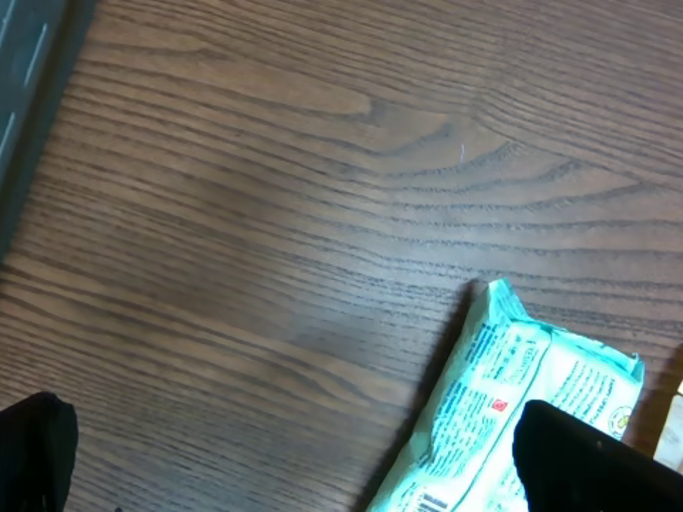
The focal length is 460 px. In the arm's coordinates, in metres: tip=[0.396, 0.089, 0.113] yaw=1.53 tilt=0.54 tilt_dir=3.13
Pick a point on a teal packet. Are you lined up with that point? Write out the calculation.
Teal packet: pixel (521, 361)
Where the gripper would land: (291, 351)
Gap right in the picture: about 0.091 m
Gap up in the picture: about 0.001 m
Picture right, in the arm's axes = (cos(yaw), sin(yaw)) = (cos(1.53), sin(1.53)) = (0.041, 0.999)
Picture up, in the arm's axes = (-sin(yaw), cos(yaw)) = (-0.999, 0.041)
Move = gap right * picture right + gap up * picture up = 0.091 * (0.041, 0.999) + 0.001 * (-0.999, 0.041) = (0.003, 0.091) m
Goal = tip + move = (0.396, 0.089) + (0.003, 0.091) = (0.399, 0.180) m
Distance to move = sqrt(0.003^2 + 0.091^2) = 0.091 m
Lined up (within 0.02 m)? 0.091 >= 0.02, so no
